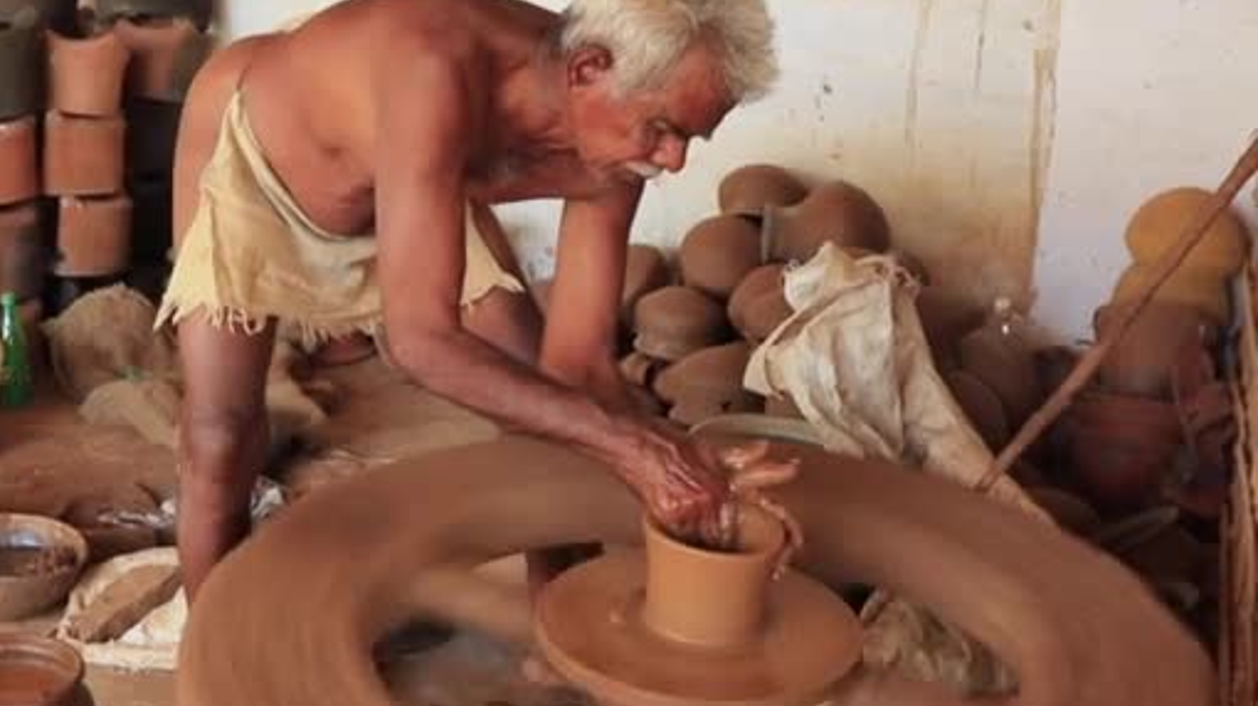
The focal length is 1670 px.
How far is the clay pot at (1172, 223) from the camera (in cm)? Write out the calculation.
Opposite edges: (1123, 235), (1247, 236)
True span ≈ 29.4 cm
Span in the image = √((1247 − 1123)² + (236 − 235)²) = 124 px
Depth = focal length × true span / span in the image = 1670 × 29.4 / 124 = 396.0 cm
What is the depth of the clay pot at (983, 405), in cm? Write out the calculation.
Opposite edges: (951, 370), (1004, 443)
True span ≈ 19.7 cm
Span in the image = √((1004 − 951)² + (443 − 370)²) = 90 px
Depth = focal length × true span / span in the image = 1670 × 19.7 / 90 = 365.5 cm
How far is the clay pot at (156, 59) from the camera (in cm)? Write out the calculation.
Opposite edges: (116, 34), (211, 34)
True span ≈ 29.4 cm
Span in the image = 211 − 116 = 95 px
Depth = focal length × true span / span in the image = 1670 × 29.4 / 95 = 516.8 cm
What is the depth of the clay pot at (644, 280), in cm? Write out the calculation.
Opposite edges: (638, 243), (628, 325)
True span ≈ 22.7 cm
Span in the image = √((638 − 628)² + (325 − 243)²) = 83 px
Depth = focal length × true span / span in the image = 1670 × 22.7 / 83 = 456.7 cm
